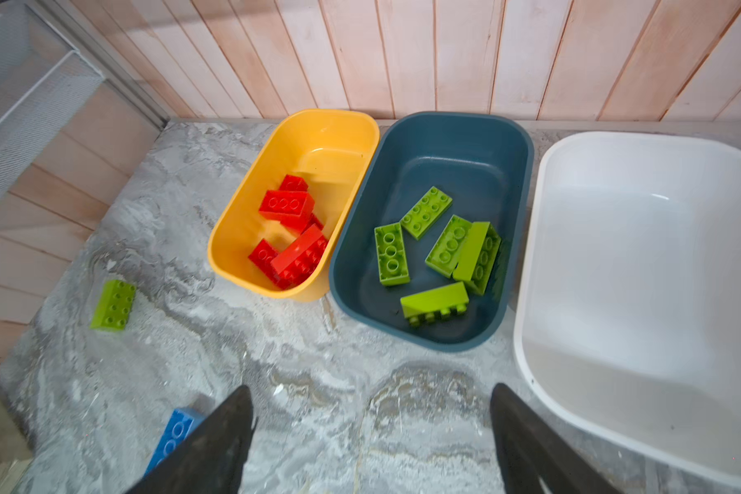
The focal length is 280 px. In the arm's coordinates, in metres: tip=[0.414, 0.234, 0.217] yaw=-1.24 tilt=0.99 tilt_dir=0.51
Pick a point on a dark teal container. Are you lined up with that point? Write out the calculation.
Dark teal container: at (464, 153)
Going straight down, the gripper lands at: (428, 406)
Offset right in the picture: about 0.072 m
Offset up in the picture: about 0.272 m
Picture right, in the arm's axes = (cos(yaw), sin(yaw)) = (cos(-1.24), sin(-1.24)) = (0.325, -0.946)
Picture up, in the arm's axes = (-sin(yaw), cos(yaw)) = (0.946, 0.325)
Move = offset right * picture right + offset up * picture up = 0.072 * (0.325, -0.946) + 0.272 * (0.946, 0.325) = (0.281, 0.020) m
Goal = tip + move = (0.414, 0.234) + (0.281, 0.020) = (0.695, 0.254) m
Distance to move = sqrt(0.281^2 + 0.020^2) = 0.282 m
Lined up (within 0.02 m)? 0.282 >= 0.02, so no
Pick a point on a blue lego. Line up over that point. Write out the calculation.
Blue lego: at (185, 419)
Going straight down, the gripper lands at: (428, 406)
Offset right in the picture: about -0.262 m
Offset up in the picture: about -0.015 m
Picture right, in the arm's axes = (cos(yaw), sin(yaw)) = (cos(-1.24), sin(-1.24)) = (0.325, -0.946)
Picture up, in the arm's axes = (-sin(yaw), cos(yaw)) = (0.946, 0.325)
Move = offset right * picture right + offset up * picture up = -0.262 * (0.325, -0.946) + (-0.015) * (0.946, 0.325) = (-0.099, 0.243) m
Goal = tip + move = (0.414, 0.234) + (-0.099, 0.243) = (0.315, 0.477) m
Distance to move = sqrt((-0.099)^2 + 0.243^2) = 0.262 m
Lined up before moving (within 0.02 m)? 0.262 >= 0.02, so no
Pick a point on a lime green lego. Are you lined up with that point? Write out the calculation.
Lime green lego: at (434, 203)
Going straight down, the gripper lands at: (428, 406)
Offset right in the picture: about 0.027 m
Offset up in the picture: about 0.207 m
Picture right, in the arm's axes = (cos(yaw), sin(yaw)) = (cos(-1.24), sin(-1.24)) = (0.325, -0.946)
Picture up, in the arm's axes = (-sin(yaw), cos(yaw)) = (0.946, 0.325)
Move = offset right * picture right + offset up * picture up = 0.027 * (0.325, -0.946) + 0.207 * (0.946, 0.325) = (0.205, 0.042) m
Goal = tip + move = (0.414, 0.234) + (0.205, 0.042) = (0.619, 0.276) m
Distance to move = sqrt(0.205^2 + 0.042^2) = 0.209 m
Lined up (within 0.02 m)? 0.209 >= 0.02, so no
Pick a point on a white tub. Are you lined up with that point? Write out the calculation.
White tub: at (648, 338)
Going straight down, the gripper lands at: (428, 406)
Offset right in the picture: about 0.198 m
Offset up in the picture: about 0.051 m
Picture right, in the arm's axes = (cos(yaw), sin(yaw)) = (cos(-1.24), sin(-1.24)) = (0.325, -0.946)
Picture up, in the arm's axes = (-sin(yaw), cos(yaw)) = (0.946, 0.325)
Move = offset right * picture right + offset up * picture up = 0.198 * (0.325, -0.946) + 0.051 * (0.946, 0.325) = (0.113, -0.171) m
Goal = tip + move = (0.414, 0.234) + (0.113, -0.171) = (0.527, 0.063) m
Distance to move = sqrt(0.113^2 + (-0.171)^2) = 0.205 m
Lined up (within 0.02 m)? 0.205 >= 0.02, so no
